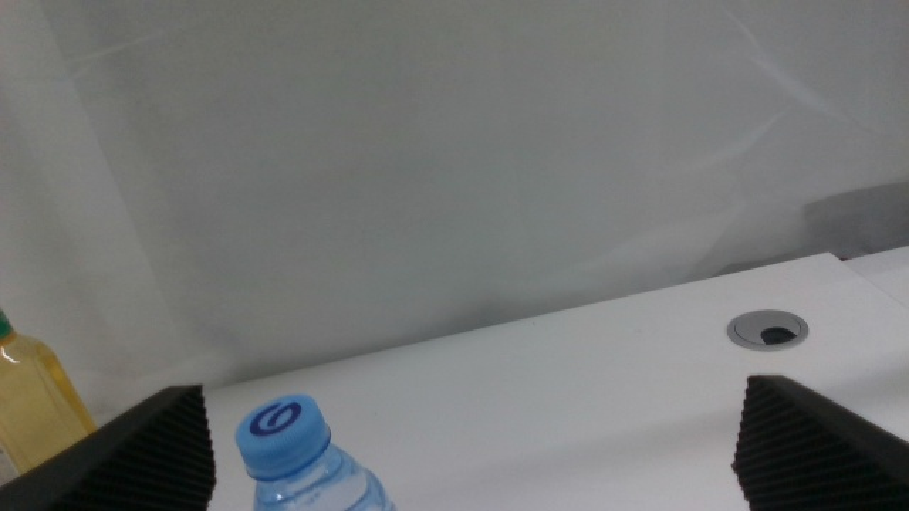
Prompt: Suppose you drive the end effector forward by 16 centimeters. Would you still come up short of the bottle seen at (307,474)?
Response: no

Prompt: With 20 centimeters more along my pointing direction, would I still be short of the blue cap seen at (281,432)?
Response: no

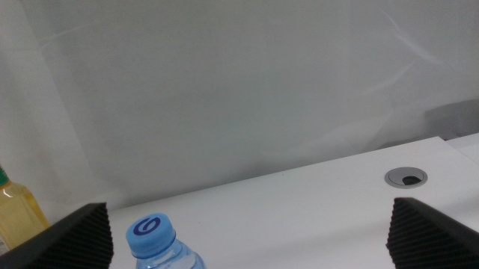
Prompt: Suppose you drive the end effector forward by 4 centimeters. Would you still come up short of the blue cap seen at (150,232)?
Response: yes

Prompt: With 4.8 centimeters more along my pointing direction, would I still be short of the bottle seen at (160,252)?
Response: yes

